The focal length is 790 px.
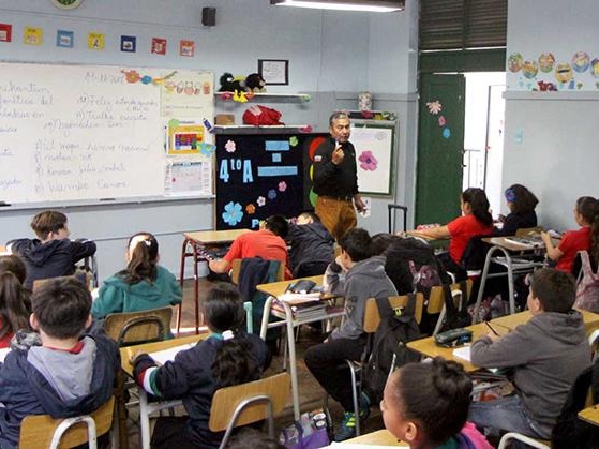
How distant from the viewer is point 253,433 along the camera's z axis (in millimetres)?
1729

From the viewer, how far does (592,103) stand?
661cm

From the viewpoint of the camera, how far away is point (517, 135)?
7.28m

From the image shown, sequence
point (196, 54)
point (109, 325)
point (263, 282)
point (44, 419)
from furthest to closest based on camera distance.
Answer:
point (196, 54), point (263, 282), point (109, 325), point (44, 419)

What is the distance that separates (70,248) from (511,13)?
4581mm

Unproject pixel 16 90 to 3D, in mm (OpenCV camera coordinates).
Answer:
(-2358, -1117, 6644)

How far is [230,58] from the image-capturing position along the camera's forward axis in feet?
25.8

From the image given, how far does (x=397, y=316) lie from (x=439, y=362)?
1.85 m

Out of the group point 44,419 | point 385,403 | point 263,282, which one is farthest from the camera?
point 263,282

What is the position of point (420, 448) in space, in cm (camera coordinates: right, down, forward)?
(31, 58, 203)

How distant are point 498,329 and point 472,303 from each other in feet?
9.07

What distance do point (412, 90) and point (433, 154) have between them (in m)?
0.73

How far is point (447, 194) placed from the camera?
27.5 ft

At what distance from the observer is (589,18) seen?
6593mm

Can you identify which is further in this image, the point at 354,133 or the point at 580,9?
the point at 354,133

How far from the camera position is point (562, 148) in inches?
271

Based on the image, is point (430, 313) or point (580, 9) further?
point (580, 9)

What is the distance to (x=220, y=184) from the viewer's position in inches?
314

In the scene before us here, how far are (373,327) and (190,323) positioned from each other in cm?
281

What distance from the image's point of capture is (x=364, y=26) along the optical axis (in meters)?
8.85

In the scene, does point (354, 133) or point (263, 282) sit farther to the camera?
point (354, 133)

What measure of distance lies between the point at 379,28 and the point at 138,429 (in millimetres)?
5776

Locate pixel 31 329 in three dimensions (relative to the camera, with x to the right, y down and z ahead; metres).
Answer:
(-1.11, 0.44, 3.30)
